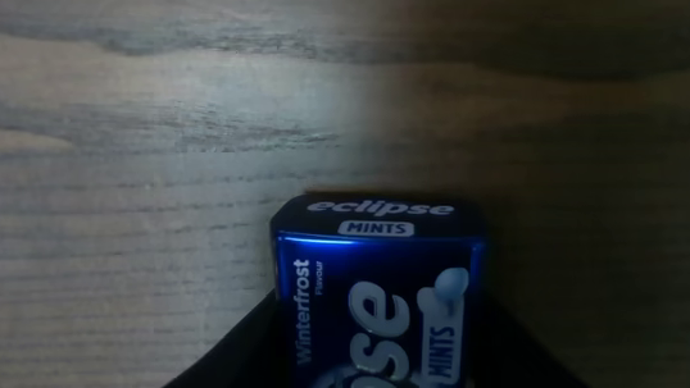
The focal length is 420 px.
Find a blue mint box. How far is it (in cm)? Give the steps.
Position in the image: (380, 254)
Endpoints: (277, 290), (480, 290)
Apparent span = 480 − 277 = 203 px
Physical span ≈ 3.7 cm
Depth = focal length × physical span / apparent span = 420 × 3.7 / 203 = 7.7 cm
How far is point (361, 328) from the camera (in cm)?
7.7
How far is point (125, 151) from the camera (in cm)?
9.2
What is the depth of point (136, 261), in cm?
9.8
